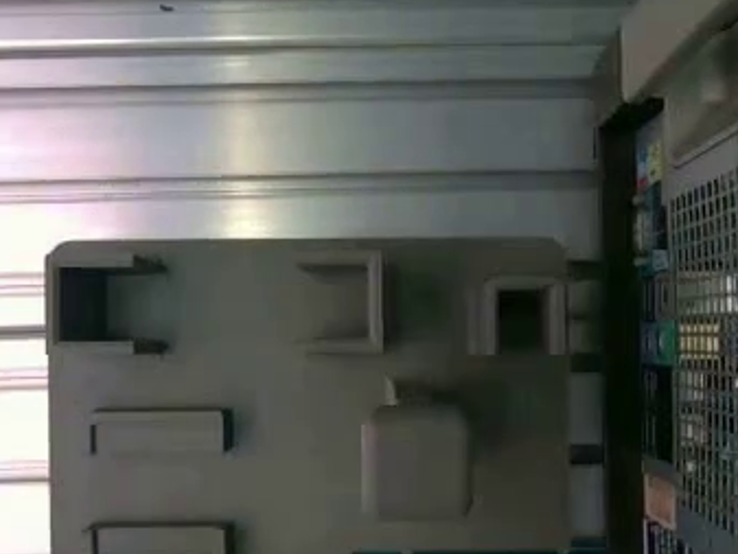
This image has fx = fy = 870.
What is the depth value of the surface at 482,338 (m)?
0.335 m
What is the depth value of the surface at 469,114 (m)?
0.375 m
What is the depth value of the surface at 511,408 (m)?
0.362 m
What is the depth value of the surface at 25,491 (m)?
0.372 m
